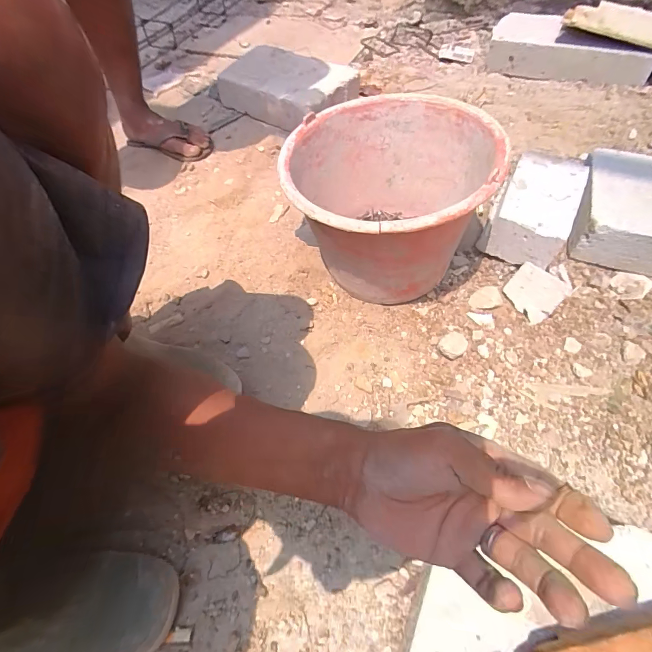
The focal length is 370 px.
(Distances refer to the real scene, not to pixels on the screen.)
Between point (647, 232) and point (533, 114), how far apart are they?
46.1 centimetres

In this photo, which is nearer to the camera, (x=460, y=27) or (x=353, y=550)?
(x=353, y=550)

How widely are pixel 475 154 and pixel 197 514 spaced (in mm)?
590

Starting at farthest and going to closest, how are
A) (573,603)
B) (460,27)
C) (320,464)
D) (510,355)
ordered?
(460,27) → (510,355) → (320,464) → (573,603)

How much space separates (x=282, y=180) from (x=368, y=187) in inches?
8.29

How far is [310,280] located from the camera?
620 millimetres

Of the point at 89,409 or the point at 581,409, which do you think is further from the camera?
the point at 581,409

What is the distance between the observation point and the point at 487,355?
51.4 centimetres

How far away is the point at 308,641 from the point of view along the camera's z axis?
0.379m

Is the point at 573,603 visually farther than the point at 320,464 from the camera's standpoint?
No

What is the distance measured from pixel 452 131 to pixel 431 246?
0.202 m

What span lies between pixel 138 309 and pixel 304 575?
1.521 ft

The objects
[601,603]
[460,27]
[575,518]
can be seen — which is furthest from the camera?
[460,27]

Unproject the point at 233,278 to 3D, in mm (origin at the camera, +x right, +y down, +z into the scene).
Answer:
(-160, -81, 631)

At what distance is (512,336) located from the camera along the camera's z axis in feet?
1.731

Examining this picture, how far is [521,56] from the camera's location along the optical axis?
2.901ft

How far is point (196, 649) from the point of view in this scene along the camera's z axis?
1.251ft

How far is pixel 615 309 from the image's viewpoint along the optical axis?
53.2cm

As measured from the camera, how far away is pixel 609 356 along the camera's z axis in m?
0.499

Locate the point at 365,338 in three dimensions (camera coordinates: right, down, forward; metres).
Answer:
(0.060, 0.019, 0.549)

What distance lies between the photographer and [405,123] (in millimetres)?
552

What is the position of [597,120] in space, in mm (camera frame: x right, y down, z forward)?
(563, -426, 758)
